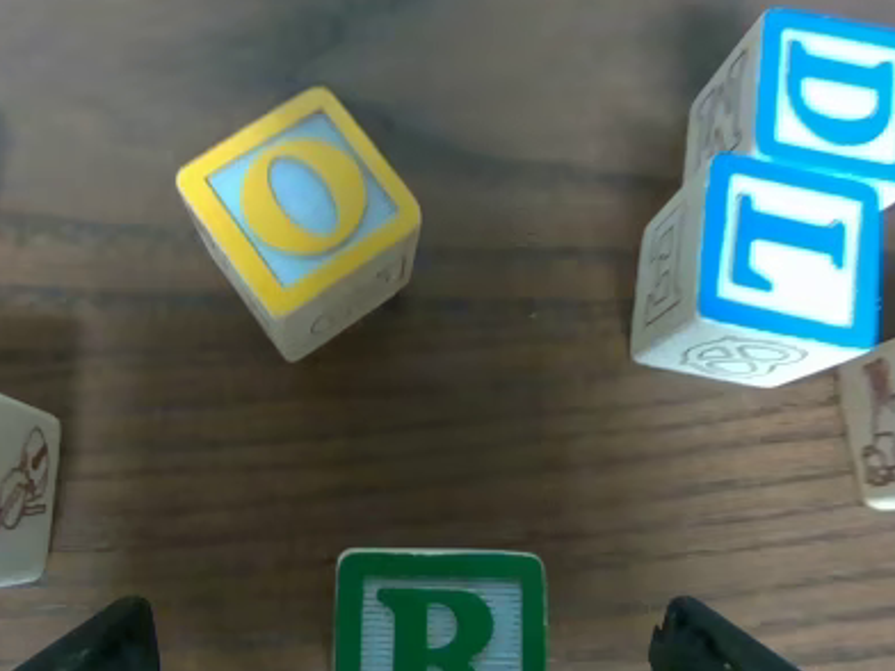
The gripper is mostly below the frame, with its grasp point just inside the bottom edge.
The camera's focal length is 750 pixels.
How far forward must the end effector still travel before its fingertips draw level with the green block at (437, 608)? In mm, please.
Answer:
9 mm
Where is the yellow-topped cube at (300, 204) vertically relative to where my hand is pointing, in the wrist camera image?
(1) 46 mm down (2) 46 mm up
Answer:
(2)
Say whether the arm needs to shift left or right to align with the yellow-topped cube at (300, 204).
(1) right (2) left
Answer:
(2)
Where is the green block at (437, 608) left-right relative to the gripper fingers, and how far? In mm, please.
Answer:
6 mm to the right
what is distance of the yellow-topped cube at (300, 204) to the camera
(1) 116 mm (2) 223 mm
Answer:
(1)
